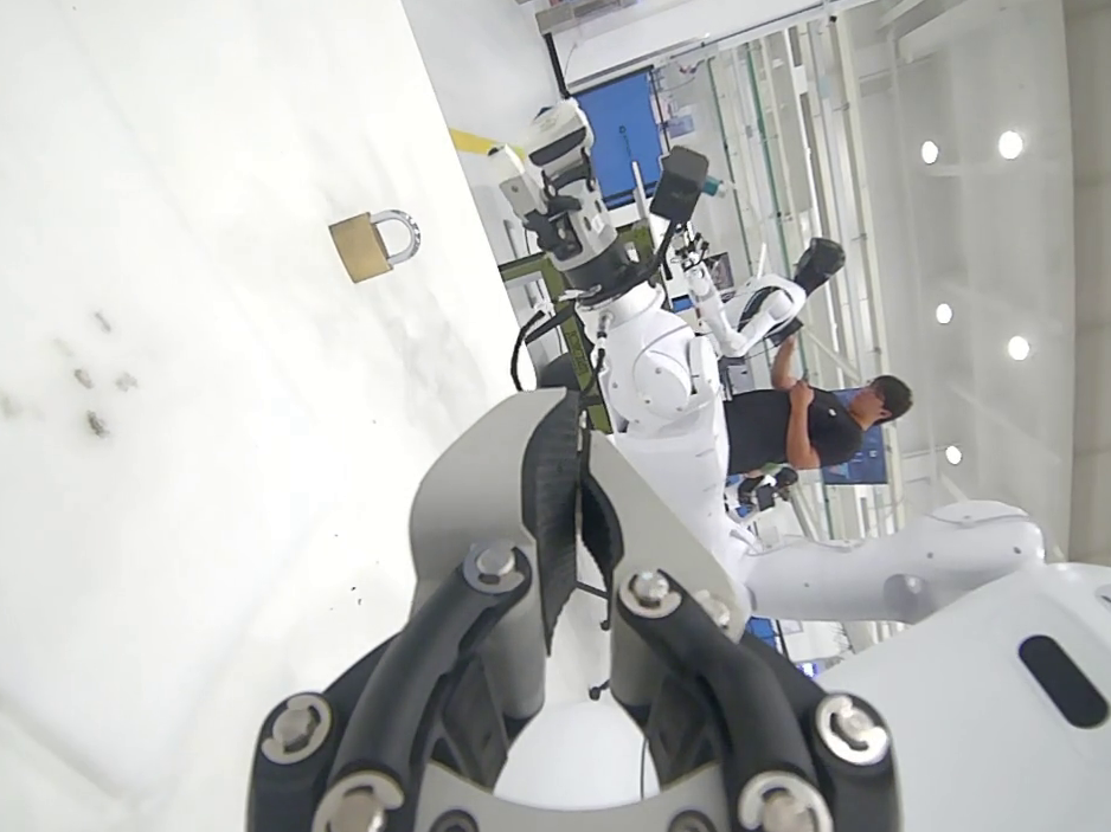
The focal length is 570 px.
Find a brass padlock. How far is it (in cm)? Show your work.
Pixel: (365, 255)
Edge pixels: (368, 215), (388, 271)
Size in the image = sqrt((388 - 368)^2 + (271 - 215)^2) = 59 px
Real size ≈ 4.1 cm
Depth = focal length * real size / size in the image = 570 * 4.1 / 59 = 39.6 cm
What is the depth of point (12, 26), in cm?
20.7
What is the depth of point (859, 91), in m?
4.675
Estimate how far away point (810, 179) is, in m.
5.079
